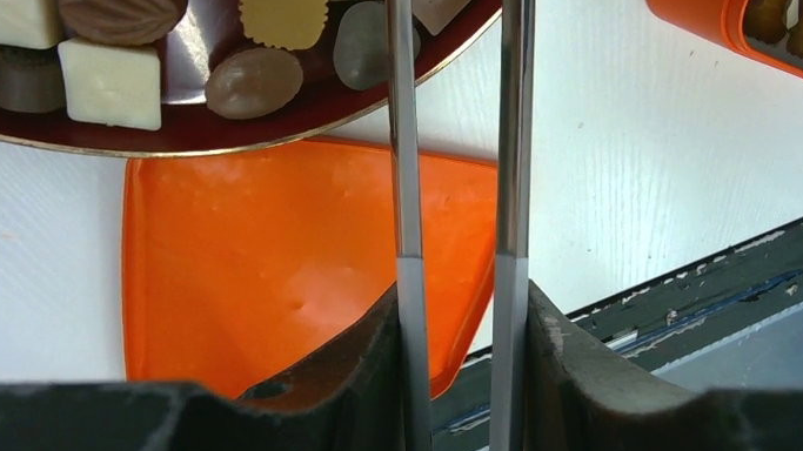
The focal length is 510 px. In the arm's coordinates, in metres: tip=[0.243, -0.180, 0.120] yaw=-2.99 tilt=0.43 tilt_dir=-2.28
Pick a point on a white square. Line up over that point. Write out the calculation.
White square: pixel (112, 74)
Going straight down, the gripper lands at: (386, 133)
Error right in the image: about -0.092 m
Error up in the image: about 0.045 m
Image right, in the arm's axes = (cos(yaw), sin(yaw)) = (cos(-2.99), sin(-2.99)) = (-0.989, -0.151)
Image up, in the arm's axes = (-sin(yaw), cos(yaw)) = (0.151, -0.989)
Move = error right * image right + error up * image up = -0.092 * (-0.989, -0.151) + 0.045 * (0.151, -0.989) = (0.098, -0.031) m
Target = tip + move = (0.243, -0.180) + (0.098, -0.031) = (0.341, -0.211) m
Distance to move = sqrt(0.098^2 + (-0.031)^2) = 0.103 m
Lined up already (within 0.02 m)? 0.103 >= 0.02, so no
